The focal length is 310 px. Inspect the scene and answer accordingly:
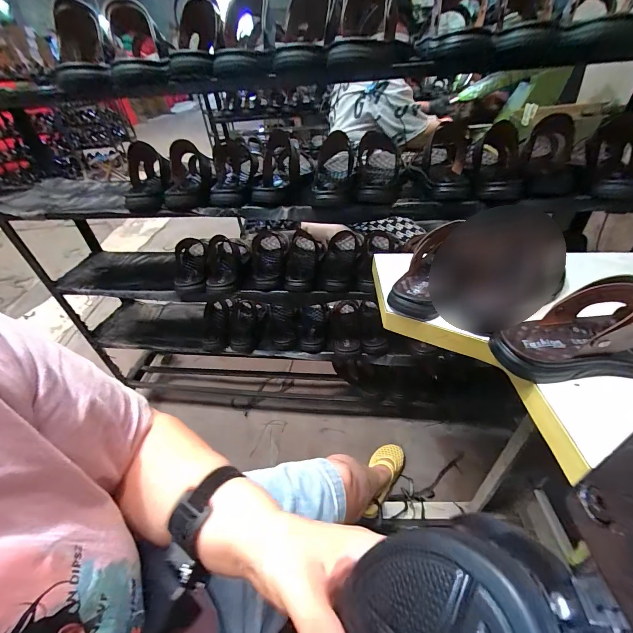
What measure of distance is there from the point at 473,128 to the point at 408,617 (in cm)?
176.3

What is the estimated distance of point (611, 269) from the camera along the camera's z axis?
0.591 meters

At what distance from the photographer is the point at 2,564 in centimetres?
16.0

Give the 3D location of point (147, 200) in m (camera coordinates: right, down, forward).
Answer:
(-0.381, -0.261, 0.720)

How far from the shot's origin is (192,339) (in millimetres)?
1047

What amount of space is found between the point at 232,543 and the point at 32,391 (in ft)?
0.570

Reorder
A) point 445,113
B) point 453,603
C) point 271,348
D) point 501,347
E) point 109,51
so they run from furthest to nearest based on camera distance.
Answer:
point 445,113 > point 271,348 > point 109,51 > point 501,347 > point 453,603

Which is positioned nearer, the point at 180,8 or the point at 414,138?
the point at 180,8

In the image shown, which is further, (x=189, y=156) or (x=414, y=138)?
(x=414, y=138)

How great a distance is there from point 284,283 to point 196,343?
0.412 metres

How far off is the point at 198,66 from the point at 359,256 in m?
0.557

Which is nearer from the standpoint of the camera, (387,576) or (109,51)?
(387,576)

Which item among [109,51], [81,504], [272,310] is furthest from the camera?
[272,310]

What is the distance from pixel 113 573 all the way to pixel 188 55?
71.5 centimetres

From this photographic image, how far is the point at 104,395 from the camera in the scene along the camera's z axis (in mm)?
280

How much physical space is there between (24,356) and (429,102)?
1.709m

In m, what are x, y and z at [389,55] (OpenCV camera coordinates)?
(0.114, -0.404, 0.494)

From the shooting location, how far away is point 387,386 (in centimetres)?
106.7

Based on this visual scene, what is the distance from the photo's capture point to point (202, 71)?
57.6cm

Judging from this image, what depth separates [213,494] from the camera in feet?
0.869

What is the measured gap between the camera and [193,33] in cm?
66.6

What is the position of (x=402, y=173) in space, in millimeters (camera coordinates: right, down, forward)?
(201, -332, 737)

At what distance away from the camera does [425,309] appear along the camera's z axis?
46.5 cm
